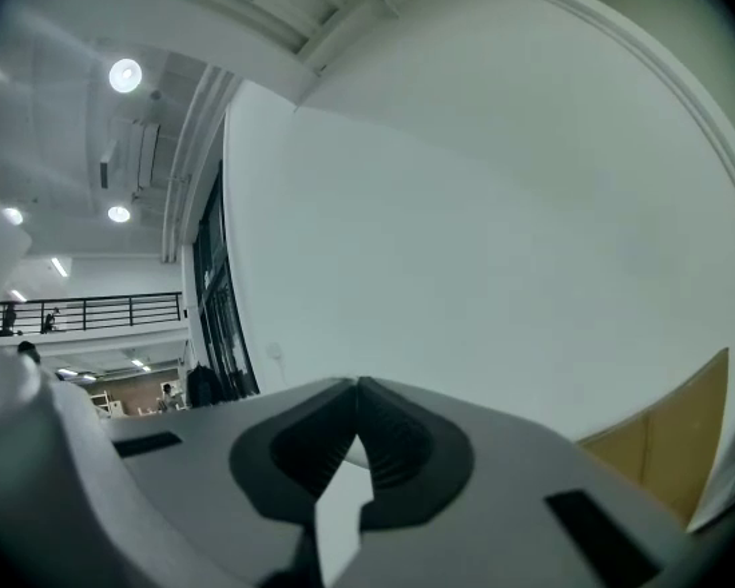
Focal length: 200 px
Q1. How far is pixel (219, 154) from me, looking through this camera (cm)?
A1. 264.3 cm.

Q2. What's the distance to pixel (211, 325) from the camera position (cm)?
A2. 331.1 cm.

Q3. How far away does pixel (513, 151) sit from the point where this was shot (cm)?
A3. 35.9 cm.

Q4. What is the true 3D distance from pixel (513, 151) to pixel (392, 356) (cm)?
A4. 66.0 cm.

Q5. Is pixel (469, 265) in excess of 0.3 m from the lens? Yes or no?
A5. Yes.

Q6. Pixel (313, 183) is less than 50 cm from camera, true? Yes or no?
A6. No.

